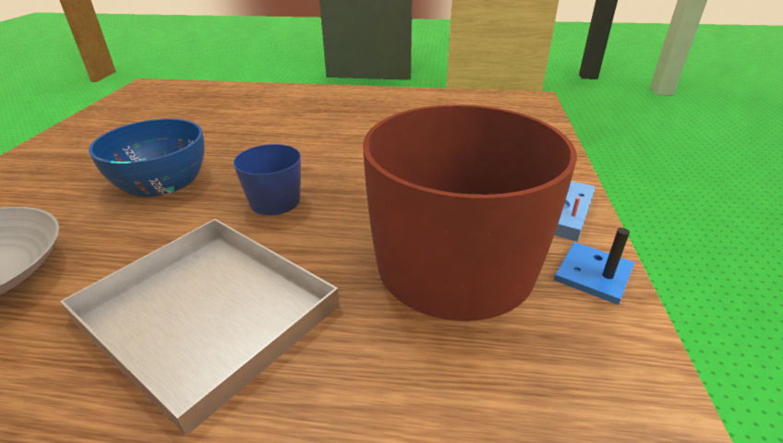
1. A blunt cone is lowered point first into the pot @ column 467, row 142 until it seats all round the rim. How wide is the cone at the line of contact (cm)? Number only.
18
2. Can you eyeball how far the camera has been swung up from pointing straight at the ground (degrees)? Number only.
55
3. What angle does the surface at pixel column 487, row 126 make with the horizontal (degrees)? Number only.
89
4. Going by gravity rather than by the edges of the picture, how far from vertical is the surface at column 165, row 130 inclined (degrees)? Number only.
8
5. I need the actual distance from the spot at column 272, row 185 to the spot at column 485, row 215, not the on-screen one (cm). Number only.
30
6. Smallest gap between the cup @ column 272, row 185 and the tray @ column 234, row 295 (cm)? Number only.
5
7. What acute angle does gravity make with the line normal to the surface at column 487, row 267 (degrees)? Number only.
86
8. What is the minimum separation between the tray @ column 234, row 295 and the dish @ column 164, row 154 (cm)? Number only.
12
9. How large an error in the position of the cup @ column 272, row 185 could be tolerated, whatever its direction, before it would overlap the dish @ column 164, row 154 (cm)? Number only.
8
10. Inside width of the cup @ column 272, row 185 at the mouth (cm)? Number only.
8
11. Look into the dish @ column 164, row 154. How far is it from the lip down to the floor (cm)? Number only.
6
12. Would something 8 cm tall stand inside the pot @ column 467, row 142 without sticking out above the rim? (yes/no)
yes
